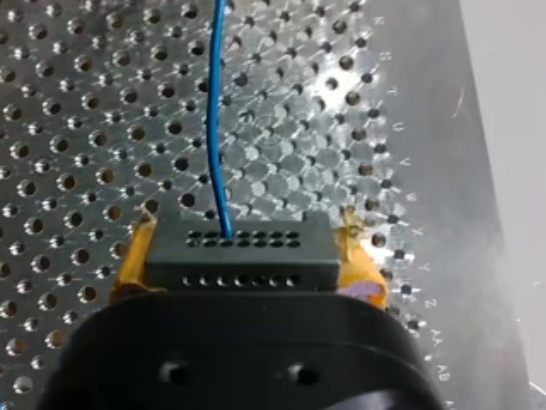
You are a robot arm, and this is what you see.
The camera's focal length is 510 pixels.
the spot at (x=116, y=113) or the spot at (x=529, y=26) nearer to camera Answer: spot at (x=116, y=113)
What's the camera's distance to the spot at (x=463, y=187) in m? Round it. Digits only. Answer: 0.31
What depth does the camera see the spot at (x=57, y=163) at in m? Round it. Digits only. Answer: 0.28
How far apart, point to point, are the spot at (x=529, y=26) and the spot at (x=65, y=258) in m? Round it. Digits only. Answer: 0.31
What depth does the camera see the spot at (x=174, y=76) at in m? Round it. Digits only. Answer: 0.29
